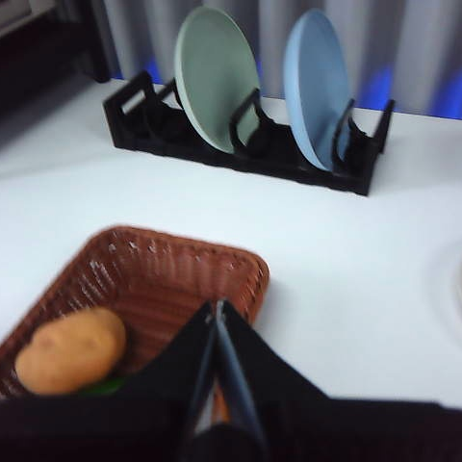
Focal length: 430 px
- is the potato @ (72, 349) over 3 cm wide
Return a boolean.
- true
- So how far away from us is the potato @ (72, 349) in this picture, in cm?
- 34.7 cm
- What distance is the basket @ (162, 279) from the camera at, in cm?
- 46.6 cm
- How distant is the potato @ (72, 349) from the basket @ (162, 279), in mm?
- 138 mm
